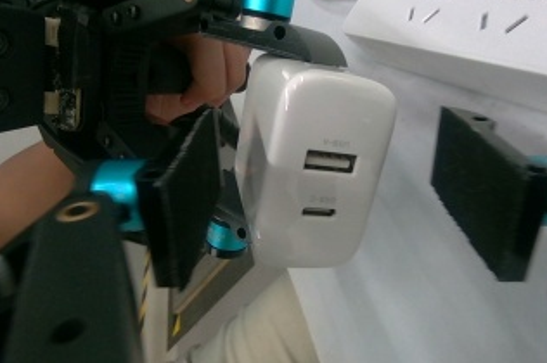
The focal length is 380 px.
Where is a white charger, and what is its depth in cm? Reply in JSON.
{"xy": [319, 111], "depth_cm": 8.0}
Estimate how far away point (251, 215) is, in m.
0.092
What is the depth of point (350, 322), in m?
0.162
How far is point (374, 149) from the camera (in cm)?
8.4
